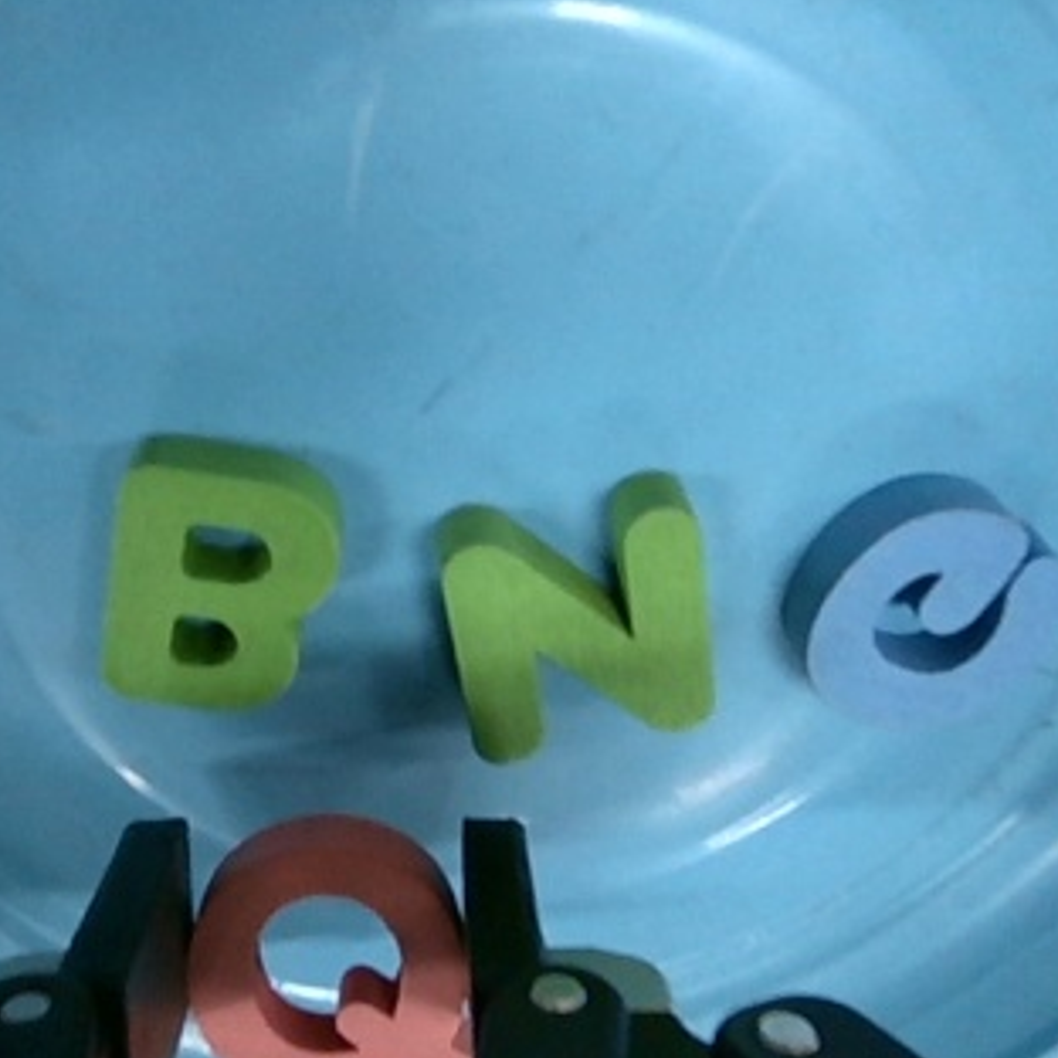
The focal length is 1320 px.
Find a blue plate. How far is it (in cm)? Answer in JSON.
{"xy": [517, 52], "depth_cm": 13.0}
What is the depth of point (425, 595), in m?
0.16
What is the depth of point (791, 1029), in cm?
10.8
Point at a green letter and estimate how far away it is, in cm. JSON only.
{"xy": [523, 601], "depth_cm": 14.8}
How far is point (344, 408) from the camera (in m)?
0.14
